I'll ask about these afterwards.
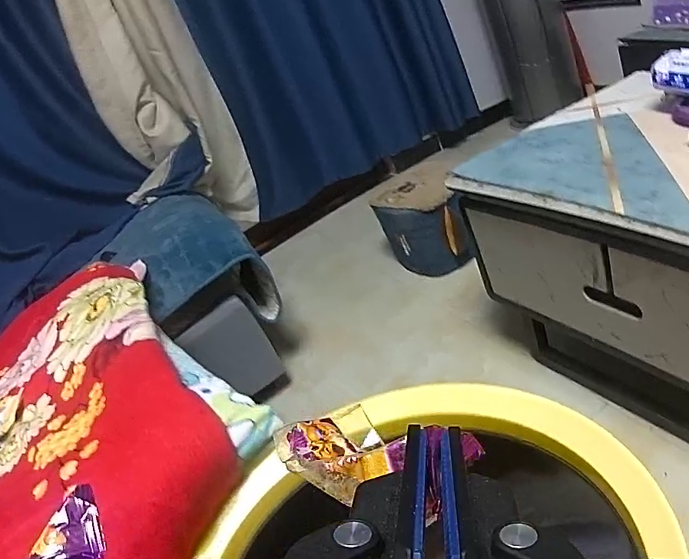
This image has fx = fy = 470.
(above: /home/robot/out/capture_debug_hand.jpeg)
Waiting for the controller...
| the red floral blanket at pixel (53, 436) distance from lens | 32 centimetres |
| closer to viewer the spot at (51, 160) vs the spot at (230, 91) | the spot at (51, 160) |
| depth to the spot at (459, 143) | 224 centimetres |
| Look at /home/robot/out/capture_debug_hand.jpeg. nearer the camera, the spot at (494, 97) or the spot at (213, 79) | the spot at (213, 79) |
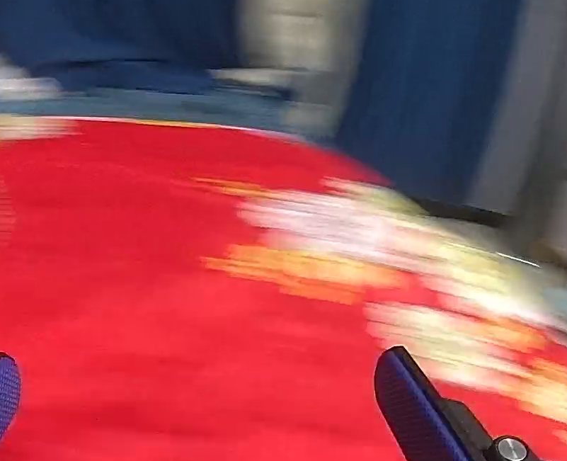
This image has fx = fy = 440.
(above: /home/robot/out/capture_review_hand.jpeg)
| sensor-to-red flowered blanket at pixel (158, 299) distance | 28 centimetres |
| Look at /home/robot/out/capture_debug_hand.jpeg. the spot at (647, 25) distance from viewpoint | 139 centimetres |
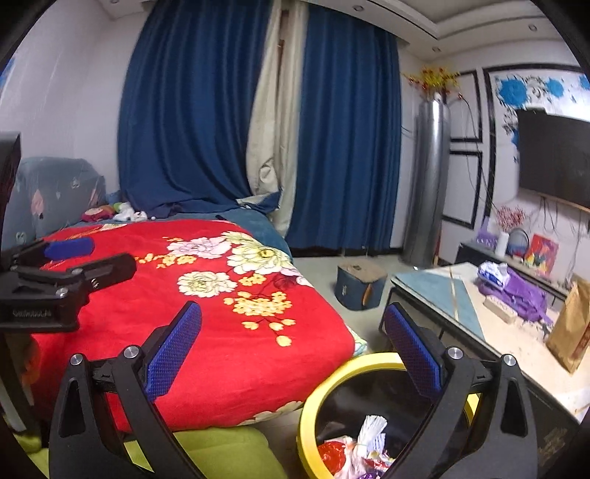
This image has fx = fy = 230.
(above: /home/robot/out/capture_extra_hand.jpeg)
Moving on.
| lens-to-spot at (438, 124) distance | 173 centimetres |
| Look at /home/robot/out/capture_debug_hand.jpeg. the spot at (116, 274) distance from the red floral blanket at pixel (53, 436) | 40 centimetres |
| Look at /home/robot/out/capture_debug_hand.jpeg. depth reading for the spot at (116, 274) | 68 centimetres |
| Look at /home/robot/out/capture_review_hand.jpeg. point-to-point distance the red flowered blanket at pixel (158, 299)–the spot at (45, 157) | 26 centimetres |
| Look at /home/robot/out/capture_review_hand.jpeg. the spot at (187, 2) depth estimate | 145 centimetres |
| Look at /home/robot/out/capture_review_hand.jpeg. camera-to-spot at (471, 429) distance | 8 centimetres |
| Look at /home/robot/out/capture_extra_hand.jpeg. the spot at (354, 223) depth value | 218 centimetres |
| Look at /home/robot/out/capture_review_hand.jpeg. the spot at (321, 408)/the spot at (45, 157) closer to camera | the spot at (321, 408) |
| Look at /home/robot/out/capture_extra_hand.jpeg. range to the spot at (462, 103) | 159 centimetres |
